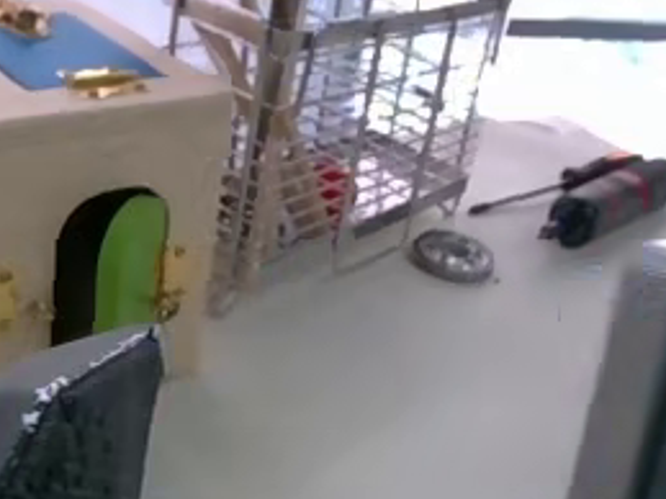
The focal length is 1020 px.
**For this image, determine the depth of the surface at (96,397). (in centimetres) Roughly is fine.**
8 cm.

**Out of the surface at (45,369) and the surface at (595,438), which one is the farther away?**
The surface at (595,438).

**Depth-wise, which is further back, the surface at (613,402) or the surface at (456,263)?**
The surface at (456,263).

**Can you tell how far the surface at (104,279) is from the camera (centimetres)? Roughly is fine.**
36 cm.

